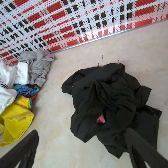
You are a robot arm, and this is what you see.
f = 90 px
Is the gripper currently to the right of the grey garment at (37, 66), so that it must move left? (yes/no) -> Yes
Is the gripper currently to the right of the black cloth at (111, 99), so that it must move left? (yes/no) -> No
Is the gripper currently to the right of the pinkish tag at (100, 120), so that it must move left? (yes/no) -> No
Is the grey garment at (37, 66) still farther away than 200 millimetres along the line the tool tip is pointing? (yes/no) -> Yes
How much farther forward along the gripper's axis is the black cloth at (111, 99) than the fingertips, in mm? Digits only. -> 125
